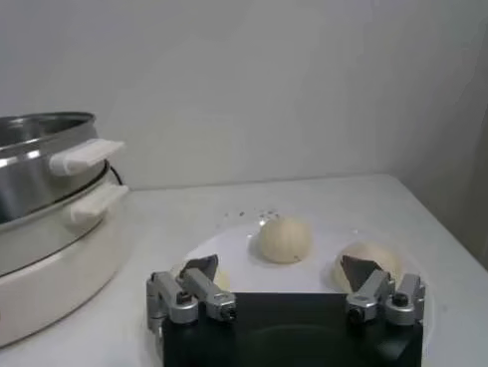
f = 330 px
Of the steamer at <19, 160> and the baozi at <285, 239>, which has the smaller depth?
the steamer
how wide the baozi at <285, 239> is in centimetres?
7.9 centimeters
